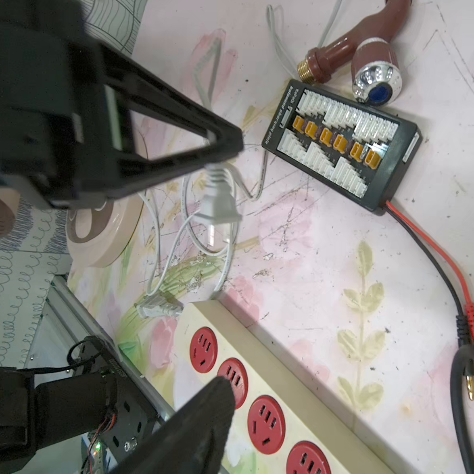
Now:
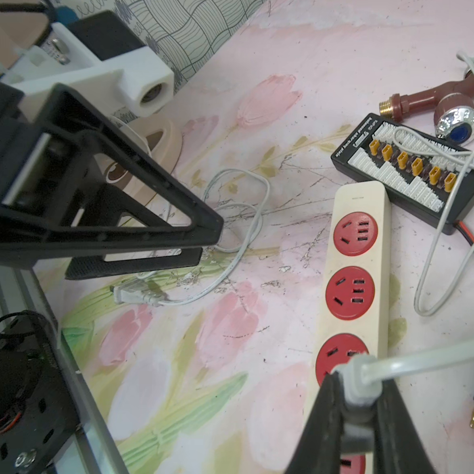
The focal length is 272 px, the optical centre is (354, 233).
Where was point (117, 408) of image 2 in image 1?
[177, 397]
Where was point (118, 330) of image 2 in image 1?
[157, 339]
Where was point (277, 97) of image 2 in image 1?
[214, 63]
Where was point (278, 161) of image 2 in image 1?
hidden
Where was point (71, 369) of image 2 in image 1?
[136, 375]
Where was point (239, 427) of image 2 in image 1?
hidden
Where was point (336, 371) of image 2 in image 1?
moved
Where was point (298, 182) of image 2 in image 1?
[258, 162]
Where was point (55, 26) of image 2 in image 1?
out of view
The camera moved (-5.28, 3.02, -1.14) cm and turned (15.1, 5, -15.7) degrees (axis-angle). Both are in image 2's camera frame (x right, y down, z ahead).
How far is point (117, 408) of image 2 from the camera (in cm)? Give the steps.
Same point in image 1: (177, 397)
Lens distortion: small, but non-square pixels can throw off triangulation
Estimated depth: about 24.5 cm
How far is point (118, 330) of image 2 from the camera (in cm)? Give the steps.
Same point in image 1: (157, 339)
Lens distortion: small, but non-square pixels can throw off triangulation
Estimated depth: about 28.7 cm
